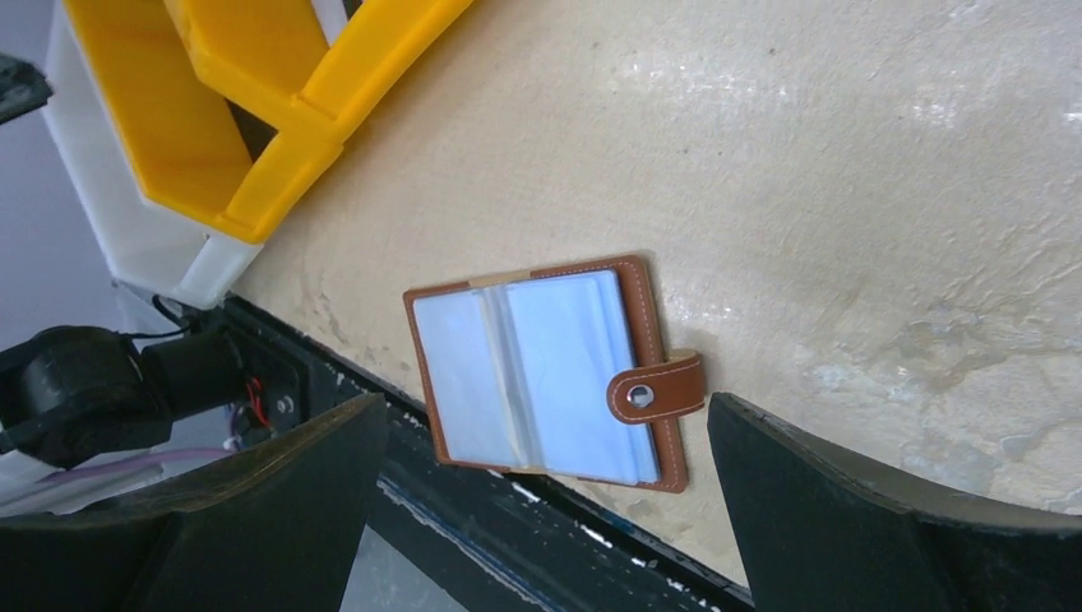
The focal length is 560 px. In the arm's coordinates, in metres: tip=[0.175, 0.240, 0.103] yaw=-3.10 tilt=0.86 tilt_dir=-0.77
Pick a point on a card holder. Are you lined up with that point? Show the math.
Card holder: at (655, 389)
Spot straight below the gripper: (692, 336)
Gap right in the image ≈ -0.003 m
Gap up in the image ≈ -0.015 m
Image right, in the arm's axes = (cos(yaw), sin(yaw)) = (cos(-3.10), sin(-3.10)) = (-0.999, -0.042)
Image up, in the arm's axes = (-sin(yaw), cos(yaw)) = (0.042, -0.999)
Move = gap right × image right + gap up × image up = -0.003 × (-0.999, -0.042) + (-0.015) × (0.042, -0.999) = (0.002, 0.015) m
Goal = tip + move = (0.175, 0.240) + (0.002, 0.015) = (0.177, 0.255) m
Distance to move = √(0.002² + 0.015²) = 0.015 m
Lined up (within 0.02 m)? 0.015 < 0.02, so yes
